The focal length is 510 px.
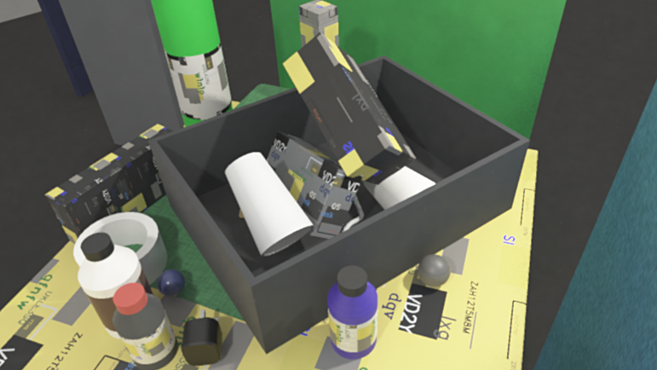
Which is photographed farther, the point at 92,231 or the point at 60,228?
the point at 60,228

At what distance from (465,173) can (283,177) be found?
242mm

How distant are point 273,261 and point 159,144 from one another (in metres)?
0.22

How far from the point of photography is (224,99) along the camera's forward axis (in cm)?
86.6

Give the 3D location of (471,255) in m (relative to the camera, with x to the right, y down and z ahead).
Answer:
(0.188, 0.092, 0.665)

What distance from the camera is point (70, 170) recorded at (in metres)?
2.16

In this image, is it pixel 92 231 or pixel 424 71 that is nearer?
pixel 92 231

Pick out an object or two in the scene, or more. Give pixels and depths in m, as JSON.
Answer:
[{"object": "box", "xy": [348, 111], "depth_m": 0.613}, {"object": "charger", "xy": [202, 340], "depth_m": 0.536}, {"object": "ball", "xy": [170, 283], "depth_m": 0.614}]

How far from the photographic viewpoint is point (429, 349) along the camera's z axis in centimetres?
56.5

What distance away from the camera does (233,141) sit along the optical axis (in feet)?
2.47

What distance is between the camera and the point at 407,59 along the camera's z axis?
1.16 meters

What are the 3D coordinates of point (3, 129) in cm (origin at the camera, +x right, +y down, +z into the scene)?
(-152.3, -26.2, 241.9)

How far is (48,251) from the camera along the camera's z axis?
180.6 cm

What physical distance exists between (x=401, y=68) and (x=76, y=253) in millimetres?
533

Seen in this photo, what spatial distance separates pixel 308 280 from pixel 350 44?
30.52 inches

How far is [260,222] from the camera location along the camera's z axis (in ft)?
1.88

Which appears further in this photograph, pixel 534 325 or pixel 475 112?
pixel 534 325

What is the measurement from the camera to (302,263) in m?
0.52
